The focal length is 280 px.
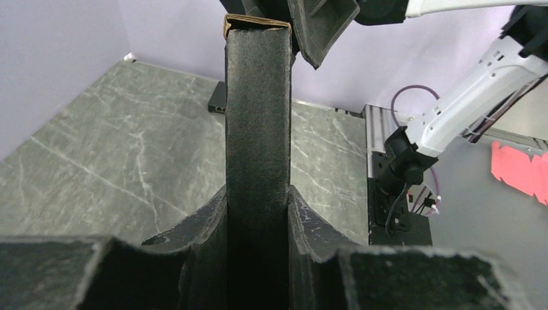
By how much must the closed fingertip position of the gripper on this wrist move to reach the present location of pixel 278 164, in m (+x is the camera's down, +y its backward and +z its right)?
(-0.014, 0.038, 0.008)

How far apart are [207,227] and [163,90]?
2.338 feet

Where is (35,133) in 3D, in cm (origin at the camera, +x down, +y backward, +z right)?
(-4.9, -57.2, -49.4)

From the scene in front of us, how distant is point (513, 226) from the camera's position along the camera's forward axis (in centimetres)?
59.0

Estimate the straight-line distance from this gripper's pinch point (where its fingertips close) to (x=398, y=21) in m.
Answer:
0.272

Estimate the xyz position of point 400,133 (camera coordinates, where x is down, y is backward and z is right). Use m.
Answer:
(-0.044, -0.517, 0.236)

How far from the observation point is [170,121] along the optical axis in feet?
2.139

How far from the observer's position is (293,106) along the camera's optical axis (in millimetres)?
756

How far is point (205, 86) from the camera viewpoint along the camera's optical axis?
75.7 centimetres

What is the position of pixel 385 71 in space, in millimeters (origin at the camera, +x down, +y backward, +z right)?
(-223, -724, 293)

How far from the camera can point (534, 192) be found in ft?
2.170

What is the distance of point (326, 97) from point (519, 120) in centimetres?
56.6

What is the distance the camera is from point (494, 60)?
1.265 feet

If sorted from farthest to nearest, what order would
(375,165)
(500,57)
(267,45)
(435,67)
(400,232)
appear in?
(435,67) → (375,165) → (400,232) → (500,57) → (267,45)

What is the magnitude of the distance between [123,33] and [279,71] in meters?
0.846

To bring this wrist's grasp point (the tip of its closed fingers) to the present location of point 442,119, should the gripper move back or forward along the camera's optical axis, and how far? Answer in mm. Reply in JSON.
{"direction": "forward", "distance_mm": 296}

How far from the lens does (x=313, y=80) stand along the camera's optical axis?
2.541 ft

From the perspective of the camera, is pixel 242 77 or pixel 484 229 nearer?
pixel 242 77

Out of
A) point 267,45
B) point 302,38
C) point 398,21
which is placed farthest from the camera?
point 398,21

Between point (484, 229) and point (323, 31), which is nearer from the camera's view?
point (323, 31)

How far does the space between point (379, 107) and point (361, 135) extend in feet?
0.476

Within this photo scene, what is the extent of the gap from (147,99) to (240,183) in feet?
2.197

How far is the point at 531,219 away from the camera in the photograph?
612 millimetres

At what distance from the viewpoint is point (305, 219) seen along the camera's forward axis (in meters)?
0.094

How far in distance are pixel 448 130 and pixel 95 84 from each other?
787mm

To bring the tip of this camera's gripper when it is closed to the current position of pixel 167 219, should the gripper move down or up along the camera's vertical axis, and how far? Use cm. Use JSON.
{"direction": "down", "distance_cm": 9.3}

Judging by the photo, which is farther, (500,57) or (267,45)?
(500,57)
